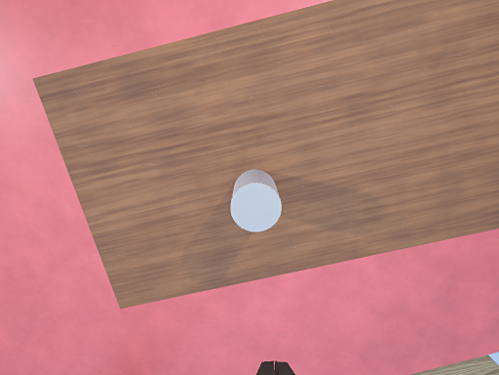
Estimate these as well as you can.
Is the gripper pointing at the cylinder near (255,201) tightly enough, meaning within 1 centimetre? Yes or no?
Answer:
no
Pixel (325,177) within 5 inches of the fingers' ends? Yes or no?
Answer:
no
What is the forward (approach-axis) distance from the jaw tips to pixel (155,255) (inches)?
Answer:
11.3 inches
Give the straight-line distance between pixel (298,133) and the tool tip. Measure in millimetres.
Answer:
300 millimetres
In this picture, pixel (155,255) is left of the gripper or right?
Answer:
left
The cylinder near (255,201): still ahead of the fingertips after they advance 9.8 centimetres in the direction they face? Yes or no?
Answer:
yes
